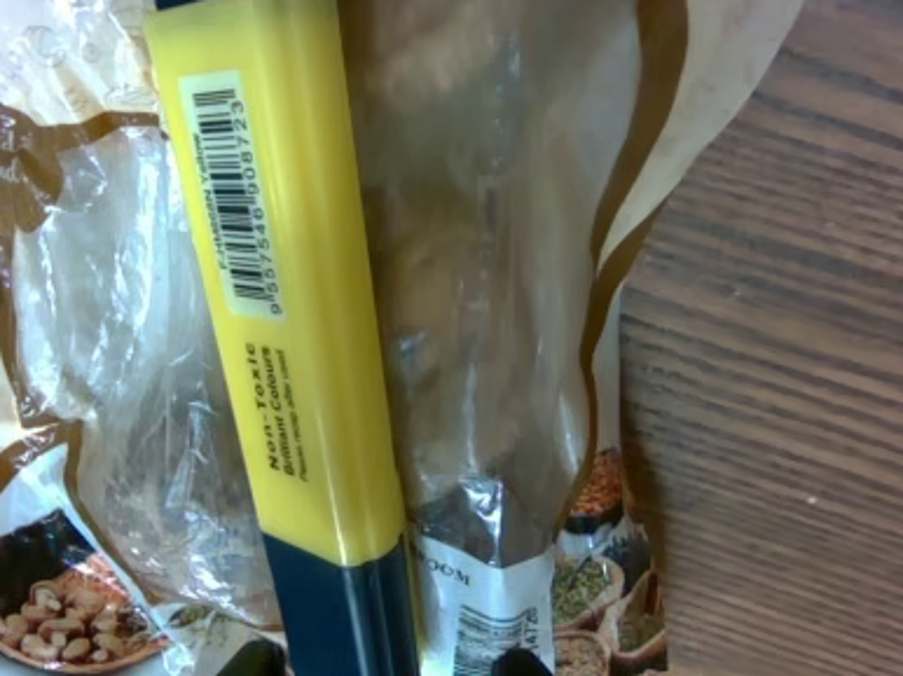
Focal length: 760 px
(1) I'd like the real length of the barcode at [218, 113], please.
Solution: 2.9 cm
